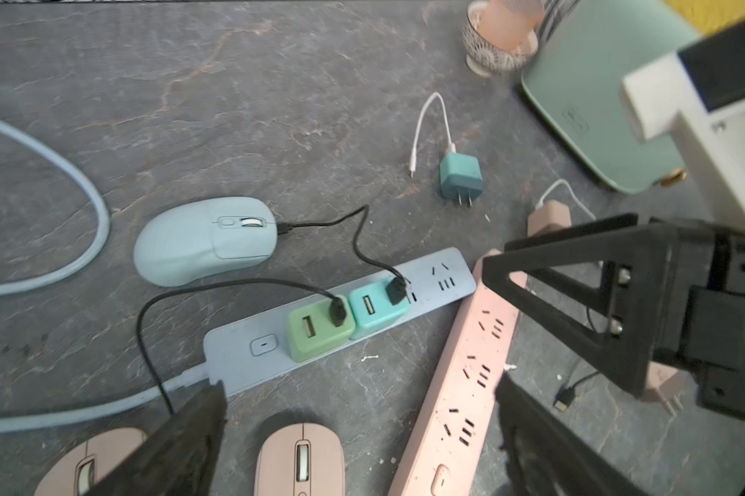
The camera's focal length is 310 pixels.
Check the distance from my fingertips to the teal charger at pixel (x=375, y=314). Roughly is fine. Something like 11 cm.
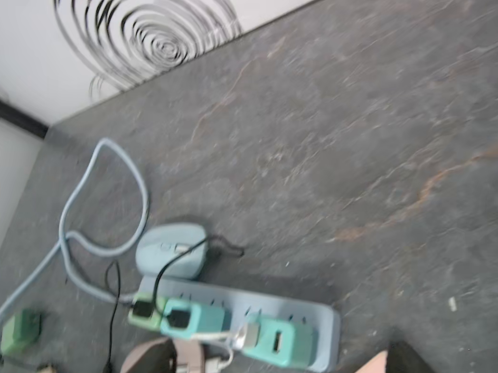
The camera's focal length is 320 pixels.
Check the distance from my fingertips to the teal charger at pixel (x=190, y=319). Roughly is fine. Something like 18 cm.
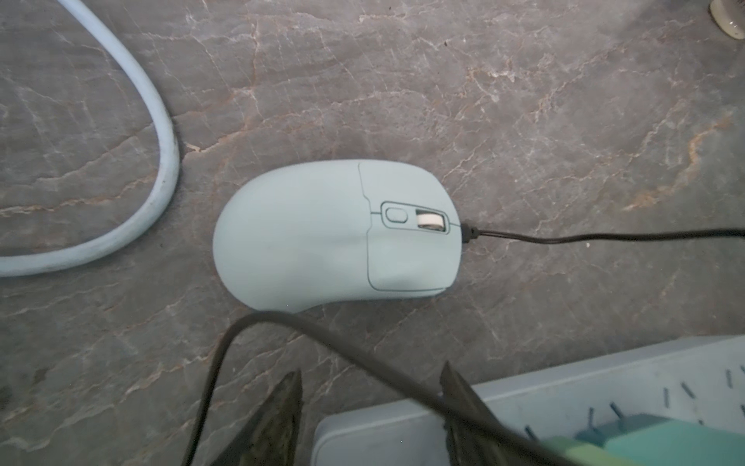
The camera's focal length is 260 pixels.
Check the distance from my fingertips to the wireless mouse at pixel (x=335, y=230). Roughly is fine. Something like 5 cm.
